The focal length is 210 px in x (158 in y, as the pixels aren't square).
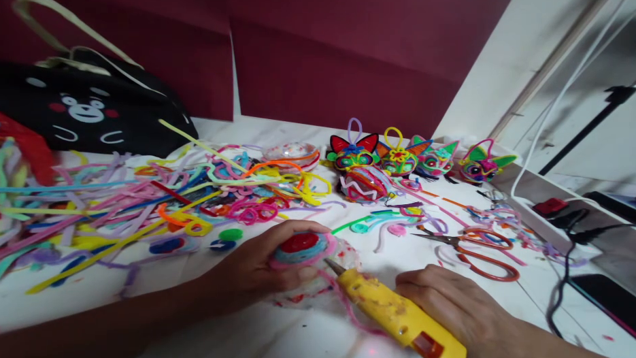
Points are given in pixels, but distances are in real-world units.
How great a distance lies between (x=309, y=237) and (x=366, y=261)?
0.118 metres

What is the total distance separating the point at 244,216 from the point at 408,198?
30.9 cm

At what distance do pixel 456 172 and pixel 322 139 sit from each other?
395 millimetres

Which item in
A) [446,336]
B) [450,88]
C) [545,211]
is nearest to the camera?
[446,336]

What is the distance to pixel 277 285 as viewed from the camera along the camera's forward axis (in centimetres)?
15.7

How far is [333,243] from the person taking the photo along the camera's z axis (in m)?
0.194

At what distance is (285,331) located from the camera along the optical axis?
187 mm

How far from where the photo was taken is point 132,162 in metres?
0.455

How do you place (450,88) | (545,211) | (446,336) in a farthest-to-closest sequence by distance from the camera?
(450,88) → (545,211) → (446,336)

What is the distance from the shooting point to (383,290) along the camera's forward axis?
14.6cm

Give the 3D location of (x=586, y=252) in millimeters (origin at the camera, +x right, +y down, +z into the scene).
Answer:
(429, 153, 259)

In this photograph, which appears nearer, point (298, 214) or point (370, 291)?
point (370, 291)

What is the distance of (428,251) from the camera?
282 millimetres

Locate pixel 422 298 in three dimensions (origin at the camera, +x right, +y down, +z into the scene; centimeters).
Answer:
(7.7, 11.9, 13.8)

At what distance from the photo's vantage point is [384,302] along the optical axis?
135 millimetres

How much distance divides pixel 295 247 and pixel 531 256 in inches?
14.98

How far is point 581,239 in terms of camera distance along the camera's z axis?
10.49 inches

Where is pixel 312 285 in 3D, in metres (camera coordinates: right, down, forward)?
(-0.005, 0.117, 0.169)

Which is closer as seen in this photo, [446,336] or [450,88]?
[446,336]

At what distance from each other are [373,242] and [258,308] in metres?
0.174

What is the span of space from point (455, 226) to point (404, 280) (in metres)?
0.243

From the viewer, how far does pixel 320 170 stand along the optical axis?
1.663 ft

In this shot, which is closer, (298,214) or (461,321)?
(461,321)
